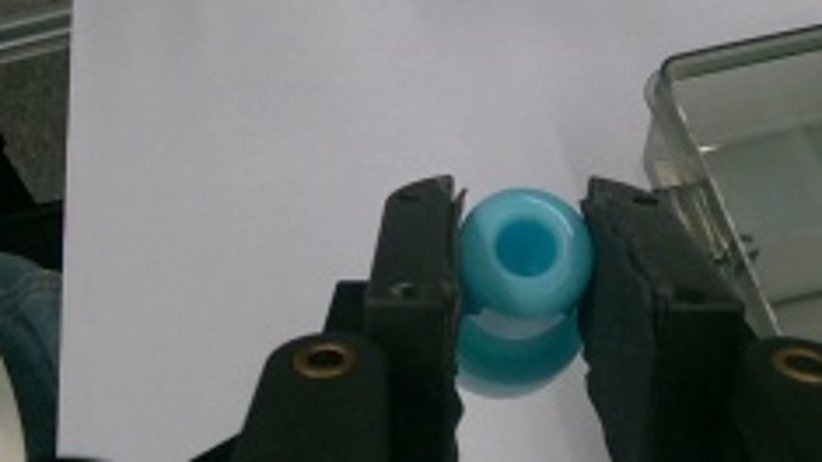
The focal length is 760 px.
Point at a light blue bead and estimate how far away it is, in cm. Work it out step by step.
Pixel: (522, 232)
Opposite edges: (459, 253), (592, 253)
Size in the image = 592 - 459 = 133 px
Actual size ≈ 1.5 cm
Distance from the camera = focal length × actual size / size in the image = 760 × 1.5 / 133 = 8.6 cm
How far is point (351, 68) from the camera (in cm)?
23.5
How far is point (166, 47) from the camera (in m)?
0.24
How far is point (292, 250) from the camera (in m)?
0.21
